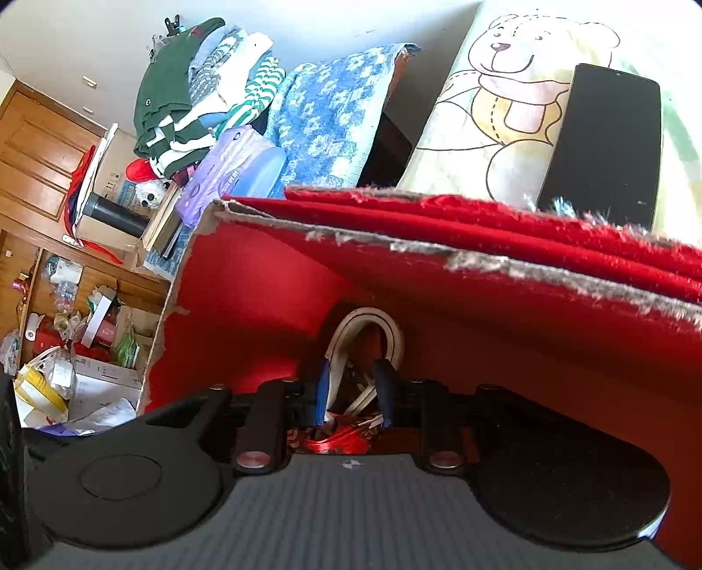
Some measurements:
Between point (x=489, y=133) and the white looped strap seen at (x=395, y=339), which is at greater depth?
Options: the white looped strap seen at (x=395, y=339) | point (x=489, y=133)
point (x=489, y=133)
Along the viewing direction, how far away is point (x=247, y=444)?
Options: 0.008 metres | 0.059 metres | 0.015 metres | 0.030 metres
0.059 metres
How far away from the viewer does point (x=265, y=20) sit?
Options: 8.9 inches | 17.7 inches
17.7 inches
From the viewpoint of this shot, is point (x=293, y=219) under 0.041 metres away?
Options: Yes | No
No
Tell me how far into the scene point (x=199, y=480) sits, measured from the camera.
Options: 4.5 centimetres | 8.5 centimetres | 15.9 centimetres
4.5 centimetres
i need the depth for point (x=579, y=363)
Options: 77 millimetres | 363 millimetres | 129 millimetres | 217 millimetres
129 millimetres
